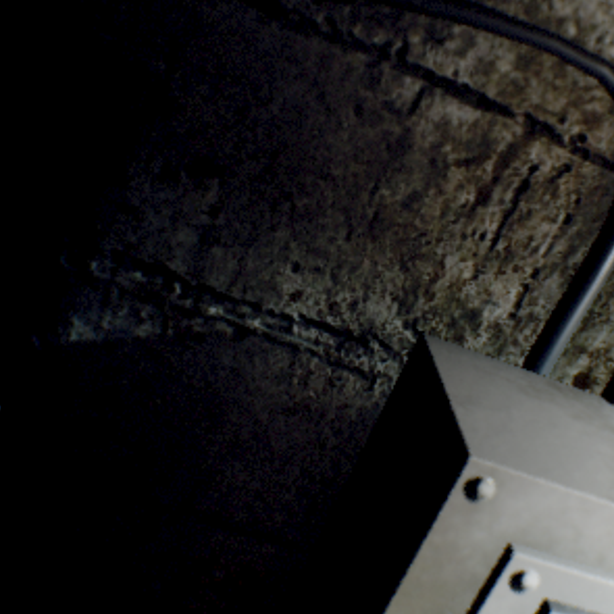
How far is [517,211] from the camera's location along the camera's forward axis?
795mm

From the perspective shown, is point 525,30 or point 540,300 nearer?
point 525,30

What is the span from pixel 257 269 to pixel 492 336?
0.32 metres

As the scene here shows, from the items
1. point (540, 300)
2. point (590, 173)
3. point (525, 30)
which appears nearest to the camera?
point (525, 30)

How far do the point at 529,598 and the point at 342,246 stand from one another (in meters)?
0.42

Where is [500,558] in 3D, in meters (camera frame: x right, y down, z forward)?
(0.18, 0.23, 0.65)

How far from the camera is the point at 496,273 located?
2.74 feet

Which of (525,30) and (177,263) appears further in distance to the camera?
(177,263)

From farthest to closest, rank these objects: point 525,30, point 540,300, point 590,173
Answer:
point 540,300 > point 590,173 > point 525,30

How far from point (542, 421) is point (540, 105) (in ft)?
1.16

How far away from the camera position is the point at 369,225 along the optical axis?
80 centimetres

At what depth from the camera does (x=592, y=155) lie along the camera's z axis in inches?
29.7

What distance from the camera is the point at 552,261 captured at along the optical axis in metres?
0.83

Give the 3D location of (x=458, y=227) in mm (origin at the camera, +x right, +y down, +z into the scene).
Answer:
(190, -101, 807)

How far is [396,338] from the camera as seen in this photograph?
87 cm

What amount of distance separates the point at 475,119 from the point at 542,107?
0.08 meters

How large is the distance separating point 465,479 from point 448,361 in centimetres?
18

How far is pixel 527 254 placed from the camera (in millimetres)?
824

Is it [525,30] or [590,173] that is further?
[590,173]

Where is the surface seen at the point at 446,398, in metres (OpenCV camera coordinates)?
(0.14, 0.09, 0.69)

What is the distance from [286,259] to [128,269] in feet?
0.63

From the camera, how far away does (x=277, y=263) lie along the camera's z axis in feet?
2.71

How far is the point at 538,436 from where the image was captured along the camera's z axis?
69 cm
